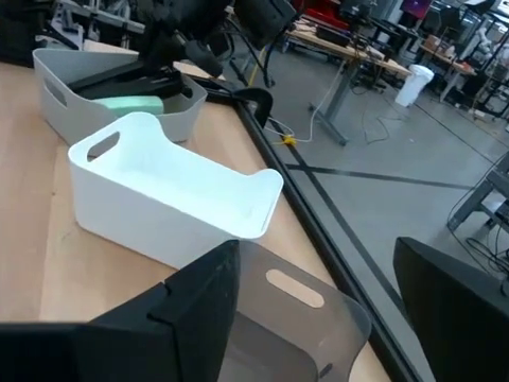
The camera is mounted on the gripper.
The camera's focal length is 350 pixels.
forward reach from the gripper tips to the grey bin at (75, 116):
31 cm
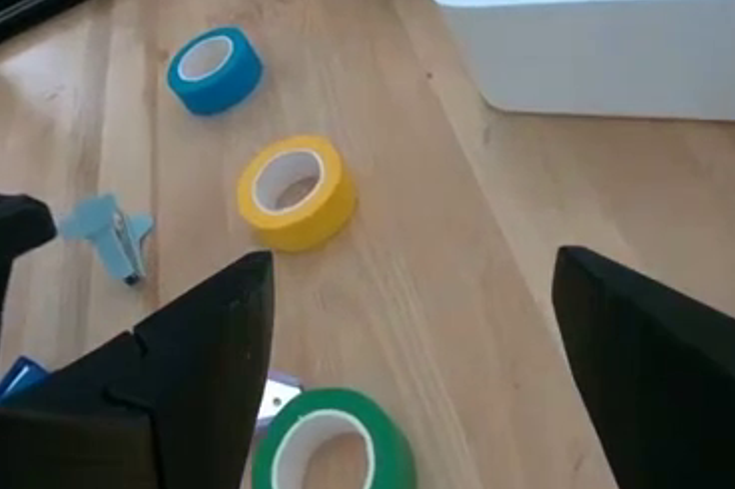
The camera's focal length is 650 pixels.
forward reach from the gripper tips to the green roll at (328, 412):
11 cm
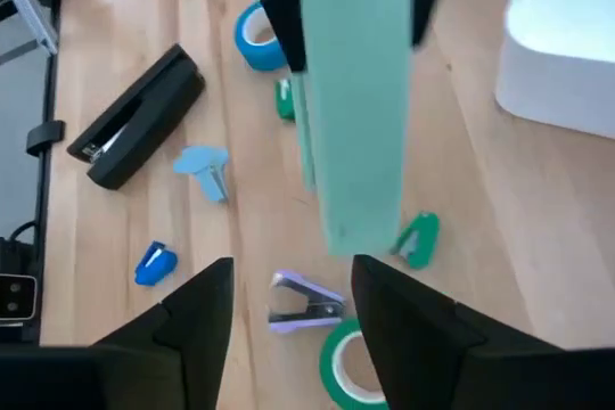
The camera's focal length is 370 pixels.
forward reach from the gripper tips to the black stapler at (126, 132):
26 cm
